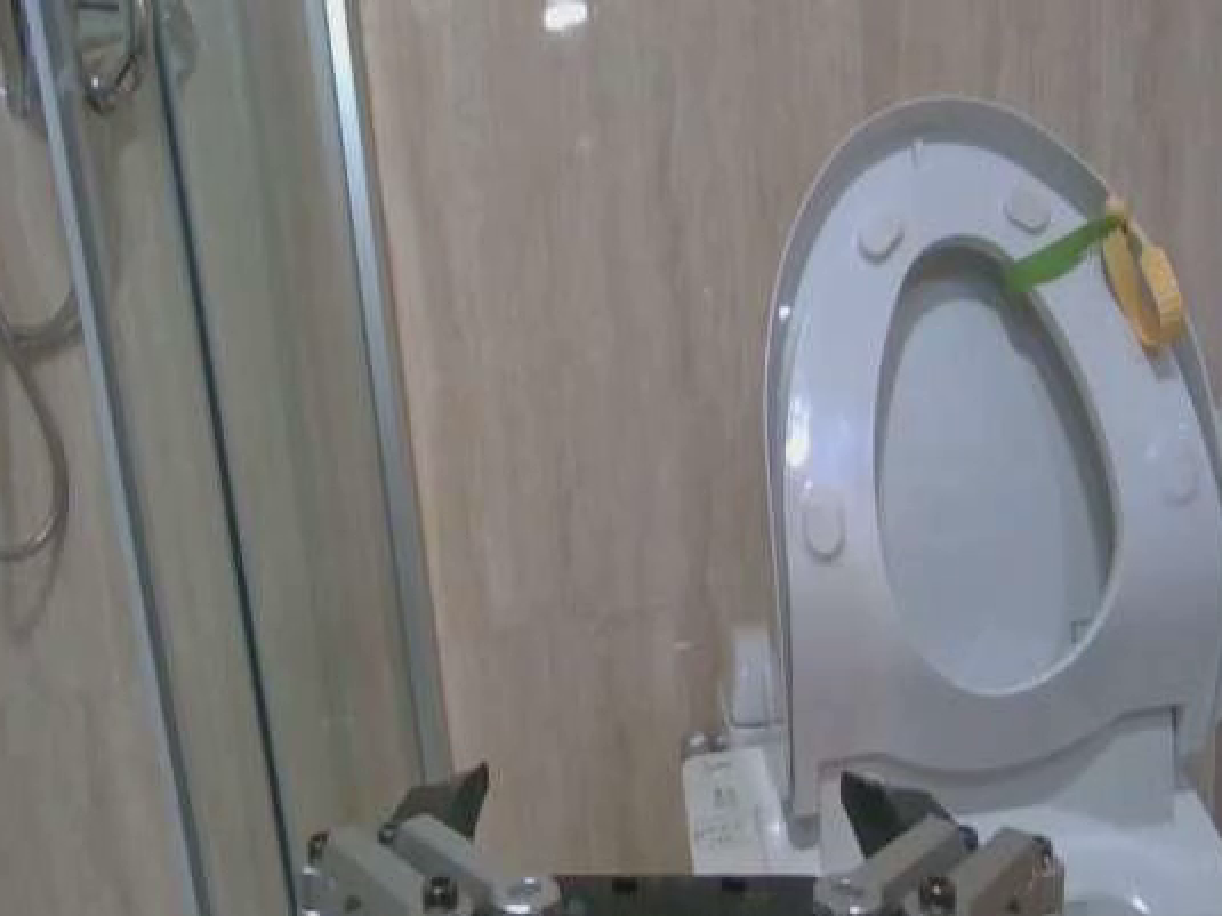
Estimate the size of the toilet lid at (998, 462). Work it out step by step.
Real span ≈ 37.2 cm
Endpoints: (771, 478), (1216, 448)
Apparent span = √((1216 - 771)² + (478 - 448)²) = 446 px
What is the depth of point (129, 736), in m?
1.00
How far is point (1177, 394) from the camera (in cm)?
62.4
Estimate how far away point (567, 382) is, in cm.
95.9
